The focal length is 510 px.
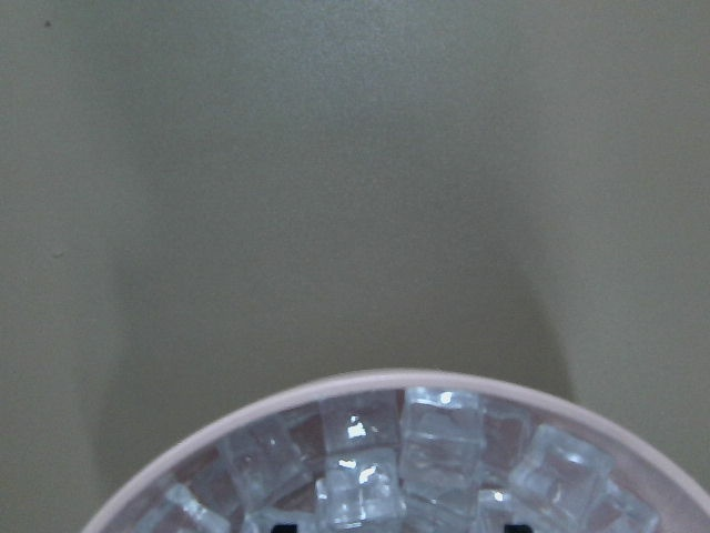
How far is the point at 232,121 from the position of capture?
0.709ft

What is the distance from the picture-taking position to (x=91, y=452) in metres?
0.220

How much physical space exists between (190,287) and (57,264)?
0.057 metres

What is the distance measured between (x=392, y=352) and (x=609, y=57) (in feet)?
0.508

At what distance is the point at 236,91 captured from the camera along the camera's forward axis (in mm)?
216

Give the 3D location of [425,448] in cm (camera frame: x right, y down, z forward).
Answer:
(2.0, 5.4, 15.1)

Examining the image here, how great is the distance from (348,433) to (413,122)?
0.428ft

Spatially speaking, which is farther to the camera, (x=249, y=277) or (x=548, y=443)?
(x=249, y=277)

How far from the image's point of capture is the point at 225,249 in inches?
8.58

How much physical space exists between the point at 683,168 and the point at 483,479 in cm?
15.9

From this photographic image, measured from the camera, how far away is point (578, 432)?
14.8 cm

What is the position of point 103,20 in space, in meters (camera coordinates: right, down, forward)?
(-0.106, -0.102, 0.214)

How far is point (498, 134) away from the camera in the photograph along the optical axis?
217 millimetres

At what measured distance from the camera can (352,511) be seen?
0.514 feet

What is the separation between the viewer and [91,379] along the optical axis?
0.219 metres

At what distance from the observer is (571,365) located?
0.220 m

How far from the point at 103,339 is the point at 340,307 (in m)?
0.102

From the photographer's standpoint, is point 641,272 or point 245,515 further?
point 641,272

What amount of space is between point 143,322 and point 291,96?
11.5 centimetres

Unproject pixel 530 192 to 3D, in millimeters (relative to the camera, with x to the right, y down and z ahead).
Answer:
(74, -31, 218)

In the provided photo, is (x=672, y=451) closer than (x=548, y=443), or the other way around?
(x=548, y=443)
